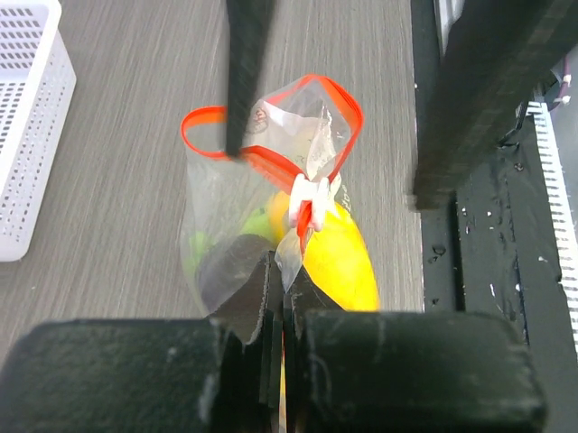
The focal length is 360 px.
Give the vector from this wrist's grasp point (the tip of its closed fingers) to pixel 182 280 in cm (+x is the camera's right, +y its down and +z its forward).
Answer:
(-11.6, 5.1, 24.5)

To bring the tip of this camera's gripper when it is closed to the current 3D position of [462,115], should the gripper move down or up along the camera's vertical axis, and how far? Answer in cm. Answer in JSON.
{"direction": "up", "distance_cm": 4.2}

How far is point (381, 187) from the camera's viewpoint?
42.7cm

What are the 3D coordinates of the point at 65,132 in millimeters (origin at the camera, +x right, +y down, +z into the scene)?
(-304, -117, 475)

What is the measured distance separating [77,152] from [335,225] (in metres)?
0.401

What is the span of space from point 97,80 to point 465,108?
1.835ft

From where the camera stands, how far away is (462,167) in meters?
0.087

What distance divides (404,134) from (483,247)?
16.7 cm

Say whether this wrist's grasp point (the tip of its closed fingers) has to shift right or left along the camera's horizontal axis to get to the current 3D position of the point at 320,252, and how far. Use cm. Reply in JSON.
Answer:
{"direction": "right", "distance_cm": 2.2}

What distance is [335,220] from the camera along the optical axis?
224 mm

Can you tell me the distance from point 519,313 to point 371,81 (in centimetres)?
33.7

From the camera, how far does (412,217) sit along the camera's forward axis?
1.350 feet

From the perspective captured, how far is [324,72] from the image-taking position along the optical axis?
19.46 inches

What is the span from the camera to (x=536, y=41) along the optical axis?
69 mm

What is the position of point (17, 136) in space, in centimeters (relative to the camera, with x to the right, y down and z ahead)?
(-27.2, -8.2, 35.1)

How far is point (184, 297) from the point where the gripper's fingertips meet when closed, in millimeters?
273

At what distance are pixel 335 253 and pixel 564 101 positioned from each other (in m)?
0.439

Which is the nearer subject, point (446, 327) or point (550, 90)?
point (446, 327)

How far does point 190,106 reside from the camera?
48.3cm

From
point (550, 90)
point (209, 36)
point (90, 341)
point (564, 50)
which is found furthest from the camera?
point (209, 36)

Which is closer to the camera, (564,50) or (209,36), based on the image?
(564,50)

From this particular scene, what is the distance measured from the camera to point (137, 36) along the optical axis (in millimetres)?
535

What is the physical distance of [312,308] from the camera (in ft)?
0.295

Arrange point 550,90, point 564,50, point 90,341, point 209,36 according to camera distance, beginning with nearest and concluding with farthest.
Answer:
point 90,341 < point 564,50 < point 550,90 < point 209,36

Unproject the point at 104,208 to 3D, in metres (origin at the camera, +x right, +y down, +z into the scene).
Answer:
(-0.227, -0.012, 0.431)

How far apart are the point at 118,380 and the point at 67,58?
1.842 ft

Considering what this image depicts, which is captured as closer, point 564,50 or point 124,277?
point 564,50
